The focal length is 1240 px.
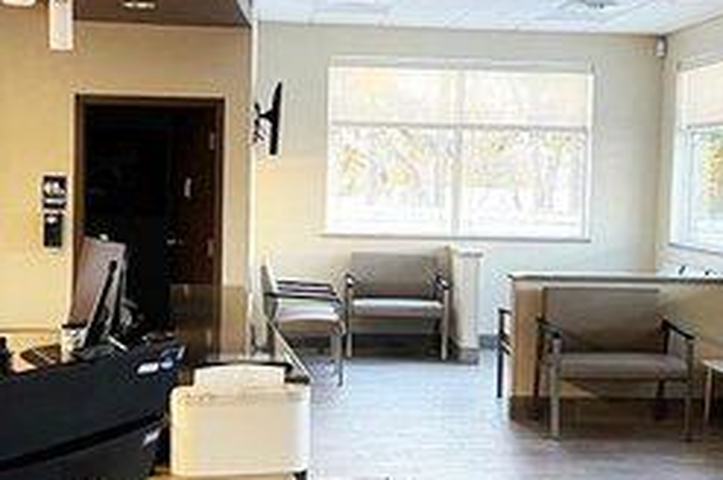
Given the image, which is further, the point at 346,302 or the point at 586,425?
the point at 346,302

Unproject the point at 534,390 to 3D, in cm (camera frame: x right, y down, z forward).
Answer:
(118, 103, 845)

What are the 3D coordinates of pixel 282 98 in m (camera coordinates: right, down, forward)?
(-0.72, -1.31, 11.48)

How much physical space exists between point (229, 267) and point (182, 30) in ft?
5.78

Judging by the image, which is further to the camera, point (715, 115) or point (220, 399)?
point (715, 115)

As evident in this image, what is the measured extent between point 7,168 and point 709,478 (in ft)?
17.3

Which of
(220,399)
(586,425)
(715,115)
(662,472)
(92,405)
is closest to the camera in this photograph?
(92,405)

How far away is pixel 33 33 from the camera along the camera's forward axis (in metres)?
8.91

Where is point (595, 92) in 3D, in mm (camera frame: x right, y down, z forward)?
(2234, -1409, 11748)

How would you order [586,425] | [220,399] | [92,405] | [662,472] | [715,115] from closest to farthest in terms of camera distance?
[92,405] < [220,399] < [662,472] < [586,425] < [715,115]

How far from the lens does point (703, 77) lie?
10741mm

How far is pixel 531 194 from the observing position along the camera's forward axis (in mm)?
11900

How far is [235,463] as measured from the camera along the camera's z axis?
313 centimetres

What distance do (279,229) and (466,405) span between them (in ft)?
11.4

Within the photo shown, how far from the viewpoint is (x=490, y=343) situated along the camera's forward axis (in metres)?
11.6

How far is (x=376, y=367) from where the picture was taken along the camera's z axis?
1032 centimetres

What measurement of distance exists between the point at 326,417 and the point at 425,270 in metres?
3.32

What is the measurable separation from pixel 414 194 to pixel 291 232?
123cm

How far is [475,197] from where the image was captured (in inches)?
466

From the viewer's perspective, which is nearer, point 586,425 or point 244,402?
point 244,402

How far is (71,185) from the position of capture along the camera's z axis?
8957 millimetres

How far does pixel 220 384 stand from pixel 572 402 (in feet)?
18.9

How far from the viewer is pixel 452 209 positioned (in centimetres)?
1181
